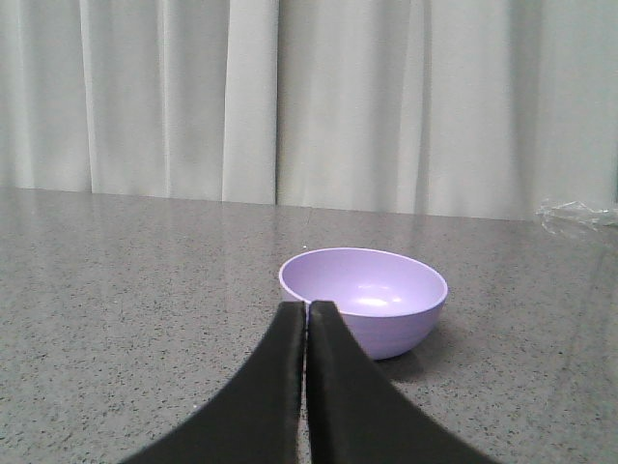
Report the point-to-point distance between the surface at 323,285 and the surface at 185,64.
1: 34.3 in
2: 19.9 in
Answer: 2
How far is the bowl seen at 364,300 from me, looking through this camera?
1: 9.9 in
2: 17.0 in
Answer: 2
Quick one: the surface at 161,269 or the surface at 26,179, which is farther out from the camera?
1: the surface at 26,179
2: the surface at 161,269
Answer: 1
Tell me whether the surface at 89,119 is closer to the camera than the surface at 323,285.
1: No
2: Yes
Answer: 1
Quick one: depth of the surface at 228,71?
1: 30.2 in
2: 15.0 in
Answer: 1
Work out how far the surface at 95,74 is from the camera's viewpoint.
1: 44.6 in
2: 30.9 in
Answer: 2
